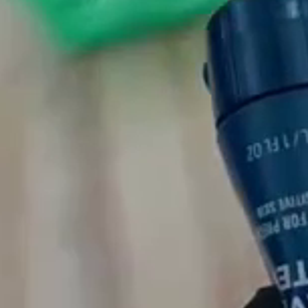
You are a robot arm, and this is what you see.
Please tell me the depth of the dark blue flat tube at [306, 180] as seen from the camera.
3.5 in

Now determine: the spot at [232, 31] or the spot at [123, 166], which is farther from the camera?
the spot at [123, 166]

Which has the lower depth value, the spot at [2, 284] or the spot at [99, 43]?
the spot at [2, 284]

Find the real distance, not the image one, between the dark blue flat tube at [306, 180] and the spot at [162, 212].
9.0 in

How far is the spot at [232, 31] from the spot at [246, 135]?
0.7 in

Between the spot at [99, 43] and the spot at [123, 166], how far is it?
3.8 in

